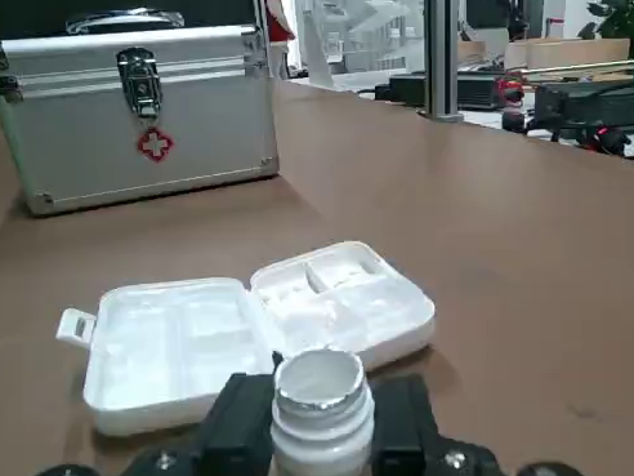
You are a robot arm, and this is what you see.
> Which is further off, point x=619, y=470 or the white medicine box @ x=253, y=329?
I think the white medicine box @ x=253, y=329.
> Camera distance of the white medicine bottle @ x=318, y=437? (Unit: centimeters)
Looks like 11.8 cm.
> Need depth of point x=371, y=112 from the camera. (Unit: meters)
0.923 m from the camera.
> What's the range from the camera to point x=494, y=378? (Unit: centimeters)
Maybe 21.7 cm.
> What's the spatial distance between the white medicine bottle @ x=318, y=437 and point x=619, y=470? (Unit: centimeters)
Just about 11.9 cm.
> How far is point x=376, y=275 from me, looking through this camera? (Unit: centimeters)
Estimated at 27.9 cm.
